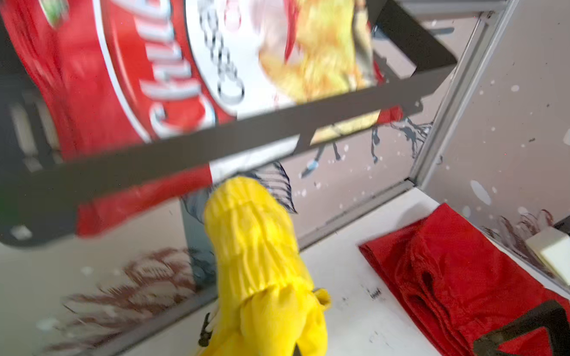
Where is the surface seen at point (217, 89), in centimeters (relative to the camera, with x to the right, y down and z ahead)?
(-4.4, -5.3, 18.8)

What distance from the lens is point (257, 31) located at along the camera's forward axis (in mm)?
212

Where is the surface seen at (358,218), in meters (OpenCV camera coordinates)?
(0.172, 0.091, 0.687)

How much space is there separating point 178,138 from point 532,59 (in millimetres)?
710

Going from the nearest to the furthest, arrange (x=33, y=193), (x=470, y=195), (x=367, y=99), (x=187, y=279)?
(x=33, y=193), (x=367, y=99), (x=187, y=279), (x=470, y=195)

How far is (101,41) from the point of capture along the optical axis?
0.526 ft

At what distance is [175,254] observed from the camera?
440mm

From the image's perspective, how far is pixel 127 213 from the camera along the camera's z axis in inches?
6.56

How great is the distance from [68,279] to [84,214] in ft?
0.875

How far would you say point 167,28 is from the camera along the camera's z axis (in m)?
0.179

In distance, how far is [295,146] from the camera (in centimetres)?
23.5

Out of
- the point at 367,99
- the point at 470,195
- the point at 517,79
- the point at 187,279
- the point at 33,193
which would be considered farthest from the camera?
the point at 470,195

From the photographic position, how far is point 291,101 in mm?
211

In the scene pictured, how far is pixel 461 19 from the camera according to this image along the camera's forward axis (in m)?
0.577

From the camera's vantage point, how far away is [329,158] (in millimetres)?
572

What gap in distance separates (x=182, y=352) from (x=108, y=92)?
382mm

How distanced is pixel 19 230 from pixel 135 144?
0.081 meters

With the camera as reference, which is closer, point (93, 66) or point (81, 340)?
point (93, 66)

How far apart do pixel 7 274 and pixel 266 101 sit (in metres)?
0.338

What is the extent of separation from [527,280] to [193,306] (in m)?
0.590

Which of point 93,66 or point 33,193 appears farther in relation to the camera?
point 93,66

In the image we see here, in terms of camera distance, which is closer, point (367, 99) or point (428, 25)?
point (367, 99)

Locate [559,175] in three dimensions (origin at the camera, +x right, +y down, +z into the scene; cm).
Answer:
(54.8, -0.4, 59.5)
